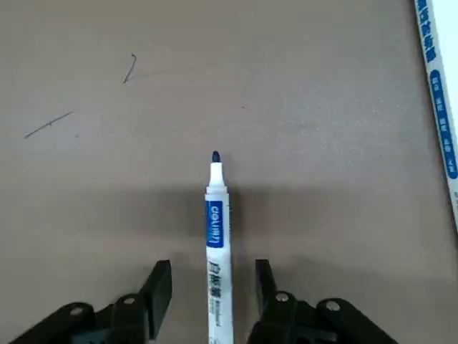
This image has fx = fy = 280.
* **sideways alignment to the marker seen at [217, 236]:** right 0.2 centimeters
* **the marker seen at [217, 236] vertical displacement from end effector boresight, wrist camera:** up 2.0 centimeters
